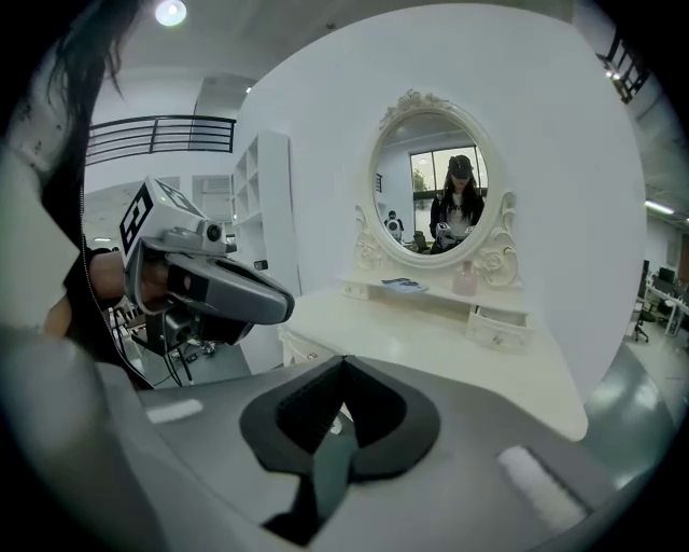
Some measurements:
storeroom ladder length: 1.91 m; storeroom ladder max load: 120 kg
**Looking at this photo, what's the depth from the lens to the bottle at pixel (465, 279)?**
Around 42.7 cm.

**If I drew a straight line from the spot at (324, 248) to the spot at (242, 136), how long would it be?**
Close to 251.9 cm.

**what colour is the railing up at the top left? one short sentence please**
the railing is black.

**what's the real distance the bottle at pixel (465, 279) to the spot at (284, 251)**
Just about 116.1 cm.

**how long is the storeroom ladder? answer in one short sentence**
the storeroom ladder is 1.91 m long.

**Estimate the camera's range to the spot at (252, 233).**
I'd say 160.8 cm.

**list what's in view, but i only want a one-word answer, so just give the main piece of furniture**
vanity

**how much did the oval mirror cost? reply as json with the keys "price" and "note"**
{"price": null, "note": "can't tell the price from a photo"}

